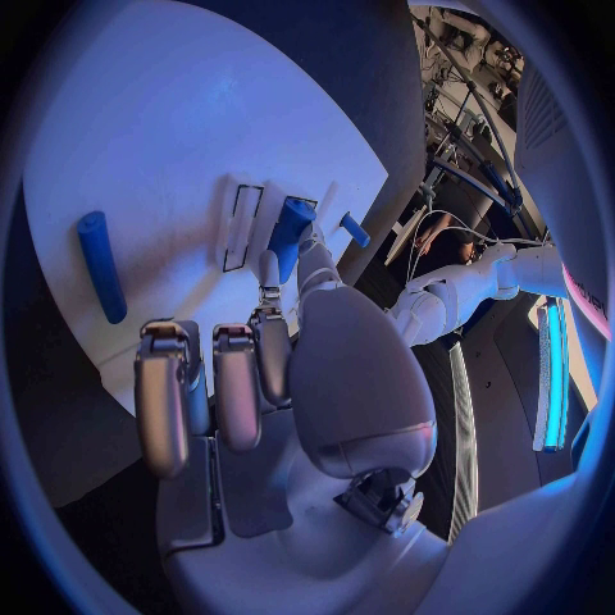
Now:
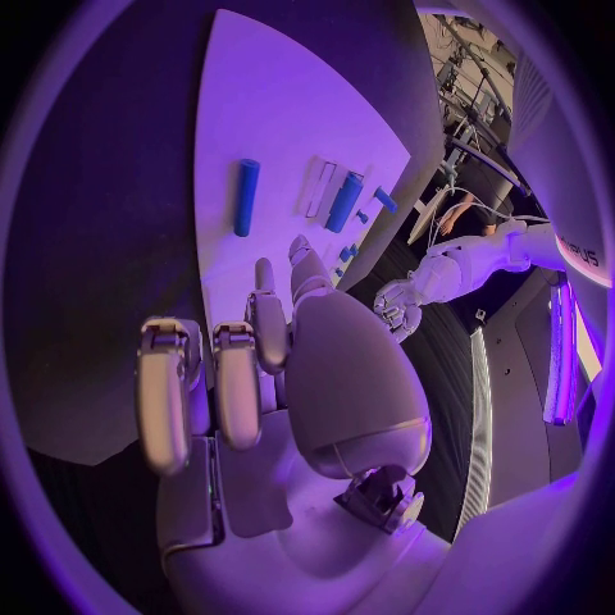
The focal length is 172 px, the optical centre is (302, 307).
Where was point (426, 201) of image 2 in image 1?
[403, 222]
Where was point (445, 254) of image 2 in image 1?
[426, 289]
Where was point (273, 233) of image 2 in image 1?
[182, 296]
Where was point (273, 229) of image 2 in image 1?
[180, 291]
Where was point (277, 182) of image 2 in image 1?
[164, 229]
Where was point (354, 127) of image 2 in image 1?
[299, 127]
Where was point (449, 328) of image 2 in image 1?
[427, 347]
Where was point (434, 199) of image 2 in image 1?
[412, 220]
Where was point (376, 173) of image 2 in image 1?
[341, 195]
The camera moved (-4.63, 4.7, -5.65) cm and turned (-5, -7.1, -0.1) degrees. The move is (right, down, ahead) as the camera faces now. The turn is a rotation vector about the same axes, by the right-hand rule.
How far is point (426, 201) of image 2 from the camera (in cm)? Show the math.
Match in image 1: (403, 222)
Lens distortion: too large to triangulate
Estimated depth ≈ 129.2 cm
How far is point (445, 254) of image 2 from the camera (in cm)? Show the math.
Match in image 1: (426, 289)
Lens distortion: too large to triangulate
Estimated depth ≈ 31.9 cm
